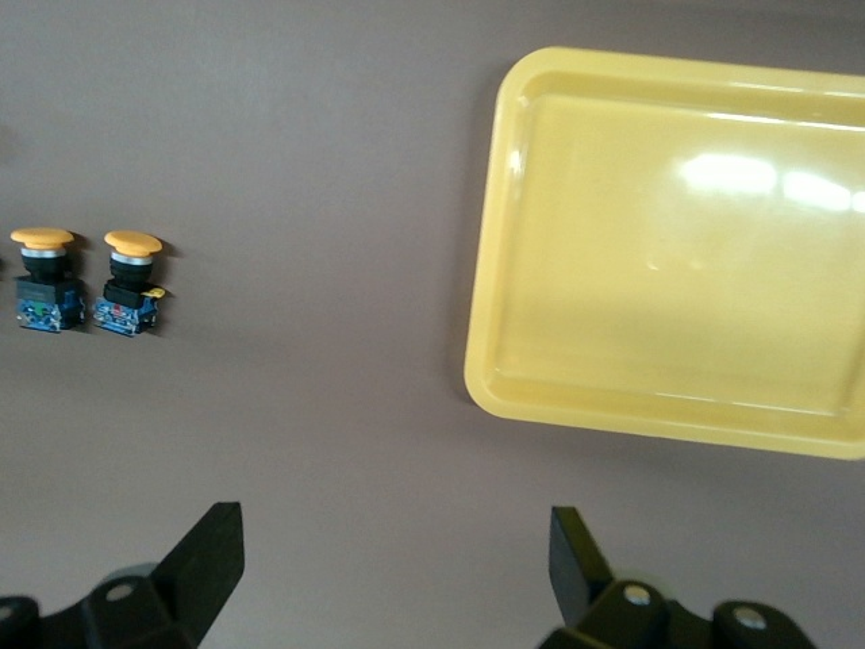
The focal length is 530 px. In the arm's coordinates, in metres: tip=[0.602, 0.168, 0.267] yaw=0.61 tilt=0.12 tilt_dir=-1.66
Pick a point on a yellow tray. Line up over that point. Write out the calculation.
Yellow tray: at (671, 277)
Going straight down, the gripper lands at: (444, 332)
Gap right in the image ≈ 0.175 m
Gap up in the image ≈ 0.042 m
Image right, in the arm's axes = (cos(yaw), sin(yaw)) = (cos(0.61), sin(0.61)) = (0.820, 0.573)
Image up, in the arm's axes = (-sin(yaw), cos(yaw)) = (-0.573, 0.820)
Move = gap right * image right + gap up * image up = 0.175 * (0.820, 0.573) + 0.042 * (-0.573, 0.820) = (0.119, 0.135) m
New position = tip + move = (0.602, 0.168) + (0.119, 0.135) = (0.721, 0.303) m
Distance to move = sqrt(0.119^2 + 0.135^2) = 0.180 m
Lined up before moving (within 0.02 m)? 0.180 >= 0.02, so no
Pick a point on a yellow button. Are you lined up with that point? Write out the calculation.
Yellow button: at (133, 244)
Going straight down, the gripper lands at: (444, 332)
Gap right in the image ≈ -0.235 m
Gap up in the image ≈ 0.075 m
Image right, in the arm's axes = (cos(yaw), sin(yaw)) = (cos(0.61), sin(0.61)) = (0.820, 0.573)
Image up, in the arm's axes = (-sin(yaw), cos(yaw)) = (-0.573, 0.820)
Move = gap right * image right + gap up * image up = -0.235 * (0.820, 0.573) + 0.075 * (-0.573, 0.820) = (-0.236, -0.073) m
New position = tip + move = (0.602, 0.168) + (-0.236, -0.073) = (0.366, 0.095) m
Distance to move = sqrt((-0.236)^2 + (-0.073)^2) = 0.247 m
Lined up (within 0.02 m)? 0.247 >= 0.02, so no
